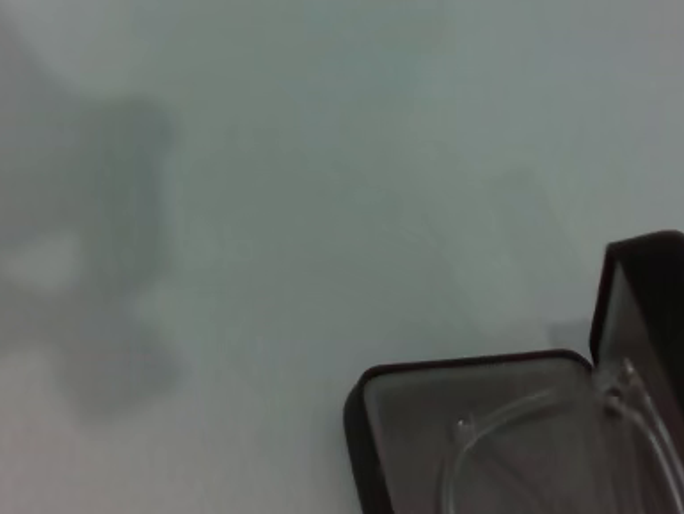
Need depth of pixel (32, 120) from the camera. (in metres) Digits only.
0.299

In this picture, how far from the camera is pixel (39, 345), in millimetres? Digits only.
263

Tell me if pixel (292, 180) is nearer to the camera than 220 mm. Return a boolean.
False

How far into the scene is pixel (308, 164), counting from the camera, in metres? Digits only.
0.322

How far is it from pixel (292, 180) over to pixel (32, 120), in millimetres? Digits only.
76

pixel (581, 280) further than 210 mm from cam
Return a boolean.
True

